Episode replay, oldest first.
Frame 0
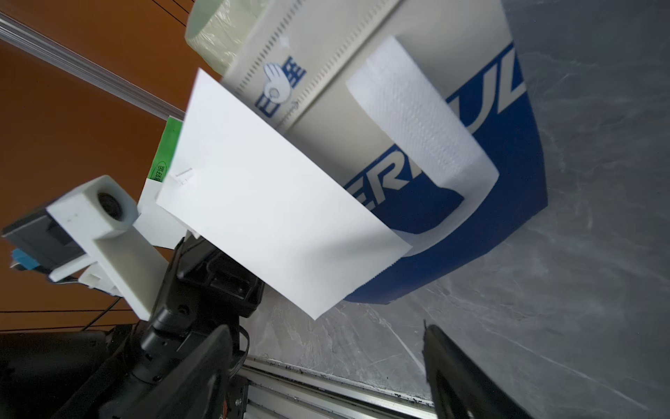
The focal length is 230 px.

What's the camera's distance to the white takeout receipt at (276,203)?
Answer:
About 0.136 m.
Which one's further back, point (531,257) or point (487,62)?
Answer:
Point (531,257).
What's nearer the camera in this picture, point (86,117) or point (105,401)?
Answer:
Point (105,401).
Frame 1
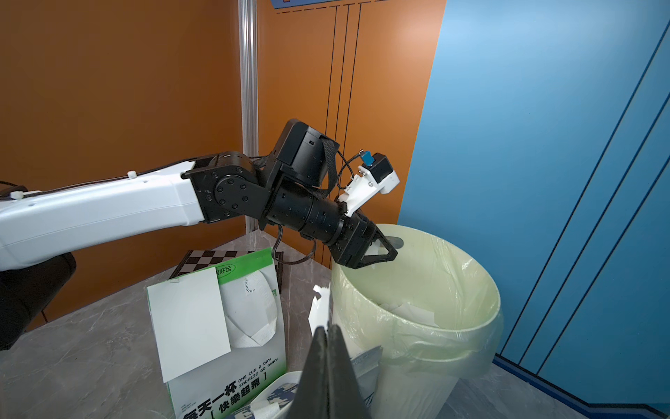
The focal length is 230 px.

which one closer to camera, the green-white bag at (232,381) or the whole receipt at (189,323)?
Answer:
The whole receipt.
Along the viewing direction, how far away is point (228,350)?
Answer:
About 0.375 m.
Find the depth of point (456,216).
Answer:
About 0.580 m.
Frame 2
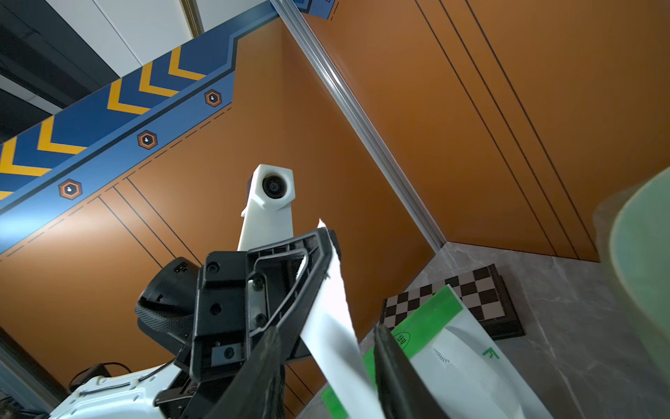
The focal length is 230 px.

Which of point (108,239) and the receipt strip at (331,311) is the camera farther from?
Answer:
Point (108,239).
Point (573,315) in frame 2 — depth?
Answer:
About 0.417 m.
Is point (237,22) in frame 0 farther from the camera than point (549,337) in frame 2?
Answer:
No.
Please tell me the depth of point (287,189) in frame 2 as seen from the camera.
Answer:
About 0.205 m.
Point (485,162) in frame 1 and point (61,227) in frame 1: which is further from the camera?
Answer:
Point (485,162) in frame 1.
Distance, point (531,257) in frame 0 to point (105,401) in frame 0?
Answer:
About 0.412 m.
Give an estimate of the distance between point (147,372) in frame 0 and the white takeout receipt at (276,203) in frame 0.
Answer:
About 0.165 m.
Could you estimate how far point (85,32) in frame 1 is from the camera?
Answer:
About 0.513 m.
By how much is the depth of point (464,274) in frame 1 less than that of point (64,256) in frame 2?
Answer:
0.106 m.
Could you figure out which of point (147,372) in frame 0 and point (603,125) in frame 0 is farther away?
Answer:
Point (603,125) in frame 0.
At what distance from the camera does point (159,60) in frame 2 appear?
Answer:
About 0.616 m.
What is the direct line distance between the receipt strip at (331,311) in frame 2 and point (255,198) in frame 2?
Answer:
About 0.121 m.
